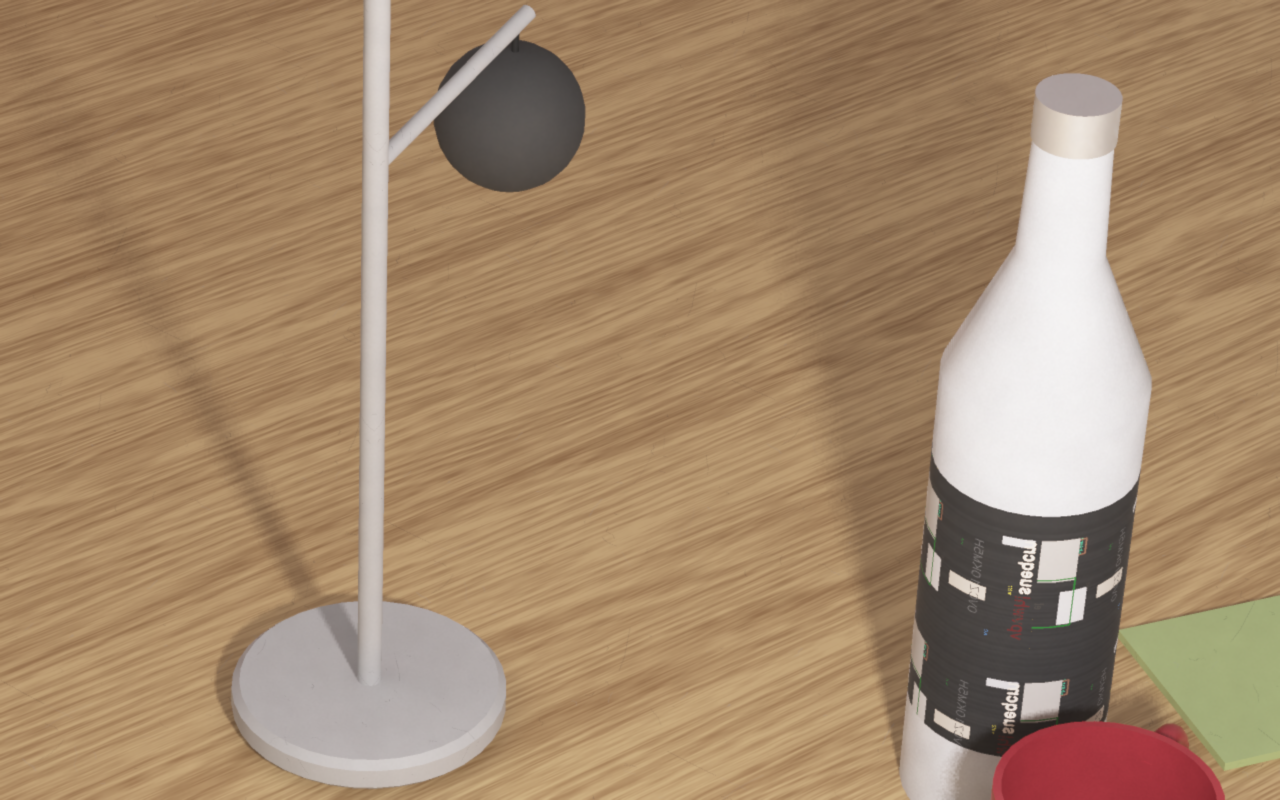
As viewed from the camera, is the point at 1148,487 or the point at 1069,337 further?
the point at 1148,487

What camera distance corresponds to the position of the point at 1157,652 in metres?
1.684

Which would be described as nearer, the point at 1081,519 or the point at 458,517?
the point at 1081,519

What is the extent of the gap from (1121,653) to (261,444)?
0.374 meters

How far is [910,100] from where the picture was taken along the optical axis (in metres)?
2.051

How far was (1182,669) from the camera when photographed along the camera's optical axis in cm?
167.6

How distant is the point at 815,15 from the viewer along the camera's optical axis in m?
2.118

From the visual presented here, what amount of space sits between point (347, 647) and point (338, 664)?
11mm

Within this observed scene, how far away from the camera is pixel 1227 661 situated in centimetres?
168.1

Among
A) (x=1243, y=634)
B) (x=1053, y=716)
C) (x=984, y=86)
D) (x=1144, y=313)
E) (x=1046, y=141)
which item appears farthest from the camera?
(x=984, y=86)

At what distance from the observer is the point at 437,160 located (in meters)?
1.984

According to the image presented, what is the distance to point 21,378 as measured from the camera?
5.960 ft

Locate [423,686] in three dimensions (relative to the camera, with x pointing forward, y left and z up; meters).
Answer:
(1.628, 0.083, -0.110)

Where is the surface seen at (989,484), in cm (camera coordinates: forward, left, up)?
(150.4, -12.4, -3.0)

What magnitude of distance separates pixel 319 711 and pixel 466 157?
0.223 metres

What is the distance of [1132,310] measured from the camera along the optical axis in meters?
1.902

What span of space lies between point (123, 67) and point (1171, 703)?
0.659m

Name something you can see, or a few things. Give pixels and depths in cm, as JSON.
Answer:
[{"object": "bottle", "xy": [1030, 473], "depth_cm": 149.5}]
